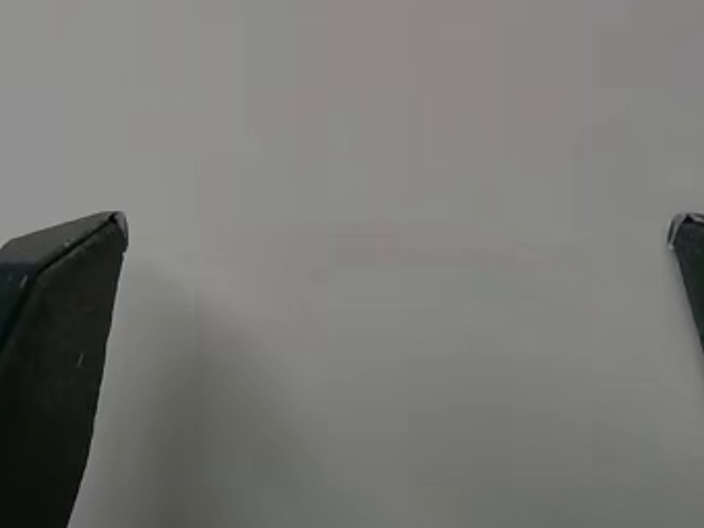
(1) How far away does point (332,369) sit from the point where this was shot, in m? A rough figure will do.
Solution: 0.10 meters
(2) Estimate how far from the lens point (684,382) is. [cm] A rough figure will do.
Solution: 10 centimeters
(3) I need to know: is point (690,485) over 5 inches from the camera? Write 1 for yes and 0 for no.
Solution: 0
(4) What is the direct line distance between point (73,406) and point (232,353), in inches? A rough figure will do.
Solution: 1 inch
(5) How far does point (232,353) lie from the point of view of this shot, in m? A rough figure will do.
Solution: 0.10 meters
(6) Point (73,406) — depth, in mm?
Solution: 82 millimeters
